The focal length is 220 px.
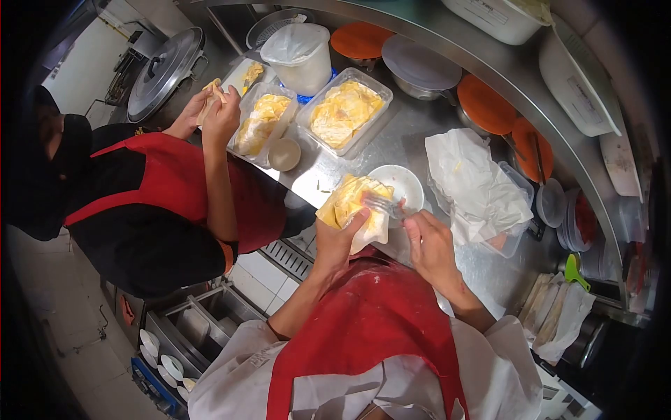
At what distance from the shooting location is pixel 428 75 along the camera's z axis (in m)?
0.45

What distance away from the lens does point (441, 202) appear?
1.555 feet

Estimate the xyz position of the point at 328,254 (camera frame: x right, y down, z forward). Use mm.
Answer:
(-14, 64, 322)

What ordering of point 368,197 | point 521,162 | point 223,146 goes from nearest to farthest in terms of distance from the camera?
point 368,197 < point 223,146 < point 521,162

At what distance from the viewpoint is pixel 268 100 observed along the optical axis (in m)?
0.59

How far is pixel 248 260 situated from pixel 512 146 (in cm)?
165.9

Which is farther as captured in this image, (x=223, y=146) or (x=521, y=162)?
(x=521, y=162)

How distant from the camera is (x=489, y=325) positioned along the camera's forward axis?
0.29 metres

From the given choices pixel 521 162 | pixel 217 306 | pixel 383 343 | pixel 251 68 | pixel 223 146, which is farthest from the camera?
pixel 217 306

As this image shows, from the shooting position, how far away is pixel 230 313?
4.308ft

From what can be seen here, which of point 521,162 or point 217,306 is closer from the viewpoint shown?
point 521,162

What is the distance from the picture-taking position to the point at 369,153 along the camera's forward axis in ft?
1.88

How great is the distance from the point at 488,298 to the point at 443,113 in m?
0.61

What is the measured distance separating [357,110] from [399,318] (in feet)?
1.67

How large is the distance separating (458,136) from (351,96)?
315 millimetres

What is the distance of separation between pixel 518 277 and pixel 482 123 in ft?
1.67

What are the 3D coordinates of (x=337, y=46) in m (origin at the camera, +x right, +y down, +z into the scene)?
(0.000, -0.502, 0.513)

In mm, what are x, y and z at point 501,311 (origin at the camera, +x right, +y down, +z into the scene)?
(538, 328, 499)

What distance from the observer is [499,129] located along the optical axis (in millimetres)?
443

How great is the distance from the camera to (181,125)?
371 mm

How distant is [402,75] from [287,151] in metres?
0.38

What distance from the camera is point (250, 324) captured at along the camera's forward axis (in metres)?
0.34

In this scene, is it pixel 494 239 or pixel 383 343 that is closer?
pixel 383 343
